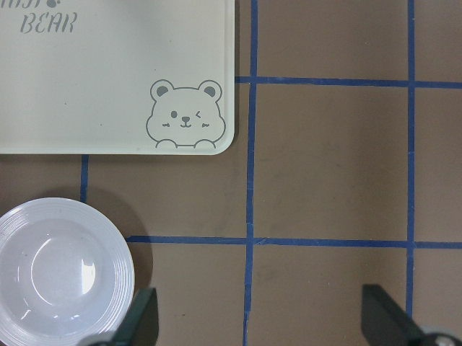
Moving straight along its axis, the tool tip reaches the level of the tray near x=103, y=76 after 0.358m.
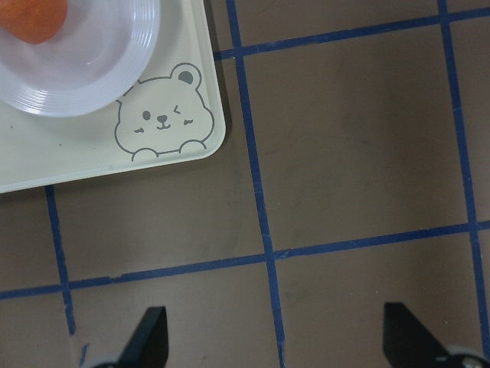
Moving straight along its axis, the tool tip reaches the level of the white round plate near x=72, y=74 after 0.271m.
